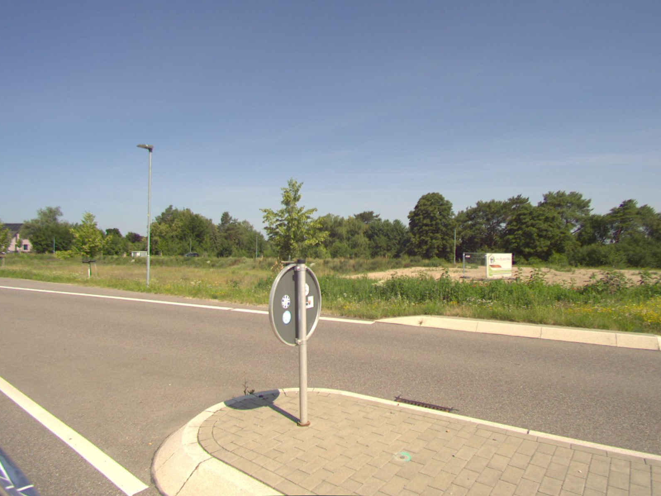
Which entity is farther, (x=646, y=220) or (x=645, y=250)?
(x=646, y=220)

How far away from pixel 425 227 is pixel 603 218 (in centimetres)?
2764

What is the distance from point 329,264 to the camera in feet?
208

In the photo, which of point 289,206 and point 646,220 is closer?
point 289,206

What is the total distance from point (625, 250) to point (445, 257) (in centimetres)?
2915

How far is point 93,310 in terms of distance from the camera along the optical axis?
999cm

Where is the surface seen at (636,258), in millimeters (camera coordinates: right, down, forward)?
(40596, 1322, 55989)

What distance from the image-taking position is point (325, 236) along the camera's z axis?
1287 cm

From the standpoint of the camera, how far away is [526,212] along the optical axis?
2741 inches

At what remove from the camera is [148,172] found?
48.6 feet

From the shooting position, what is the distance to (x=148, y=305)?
10791 mm

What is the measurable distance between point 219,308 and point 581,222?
7961cm

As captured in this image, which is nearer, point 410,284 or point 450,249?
point 410,284

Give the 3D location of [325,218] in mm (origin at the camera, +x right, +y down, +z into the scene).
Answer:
(-182, -953, 13598)

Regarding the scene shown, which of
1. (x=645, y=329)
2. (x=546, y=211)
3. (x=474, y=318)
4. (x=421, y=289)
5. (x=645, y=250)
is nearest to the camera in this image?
(x=645, y=329)

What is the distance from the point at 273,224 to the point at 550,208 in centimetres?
6972

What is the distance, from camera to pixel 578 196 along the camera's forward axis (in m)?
78.5

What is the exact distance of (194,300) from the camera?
11933mm

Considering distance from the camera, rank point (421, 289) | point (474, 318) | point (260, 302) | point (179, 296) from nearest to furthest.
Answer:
1. point (474, 318)
2. point (260, 302)
3. point (179, 296)
4. point (421, 289)

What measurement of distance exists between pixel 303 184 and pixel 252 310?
5068mm

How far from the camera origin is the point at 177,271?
67.0 meters

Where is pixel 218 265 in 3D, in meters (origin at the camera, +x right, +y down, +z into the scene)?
(-20.37, 3.13, 73.99)

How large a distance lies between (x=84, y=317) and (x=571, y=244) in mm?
73890
